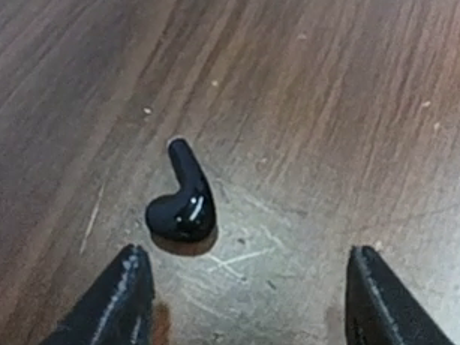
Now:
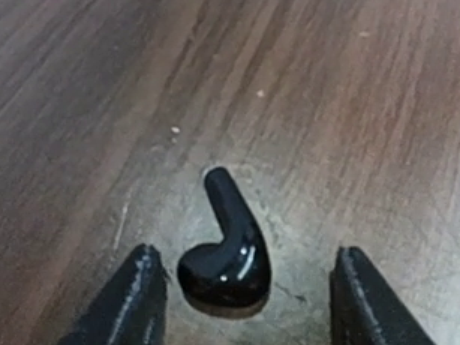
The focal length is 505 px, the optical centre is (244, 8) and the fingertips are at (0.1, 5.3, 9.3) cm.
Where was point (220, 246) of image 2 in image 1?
[176, 196]
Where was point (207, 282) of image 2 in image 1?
[166, 223]
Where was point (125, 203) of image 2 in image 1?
[106, 167]
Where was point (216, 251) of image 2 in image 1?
[173, 199]
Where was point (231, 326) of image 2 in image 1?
[188, 261]
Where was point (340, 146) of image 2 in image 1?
[277, 124]
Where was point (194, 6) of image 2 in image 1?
[164, 14]
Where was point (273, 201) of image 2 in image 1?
[222, 166]
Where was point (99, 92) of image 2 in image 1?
[88, 81]
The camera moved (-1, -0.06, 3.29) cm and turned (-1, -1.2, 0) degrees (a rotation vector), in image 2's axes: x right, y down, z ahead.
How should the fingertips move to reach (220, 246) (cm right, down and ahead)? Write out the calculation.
In image 1: (176, 196)
Lens distortion: too large to triangulate
Depth ≈ 9.4 cm
Right of the camera ≈ -0.5 cm
Down from the camera ≈ 4.8 cm
From the fingertips = (right, down, depth) - fingertips = (-0.5, 4.8, 9.4) - (0.1, 5.3, 9.3) = (-0.6, -0.5, 0.1) cm
Between the fingers? yes
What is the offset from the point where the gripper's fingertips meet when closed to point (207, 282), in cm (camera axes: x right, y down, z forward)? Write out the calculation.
In image 1: (166, 223)
Lens distortion: too large to triangulate
Depth ≈ 8.9 cm
Right of the camera ≈ -0.7 cm
Down from the camera ≈ 5.4 cm
From the fingertips = (right, down, depth) - fingertips = (-0.7, 5.4, 8.9) - (0.1, 5.3, 9.3) = (-0.8, 0.1, -0.4) cm
Between the fingers? yes
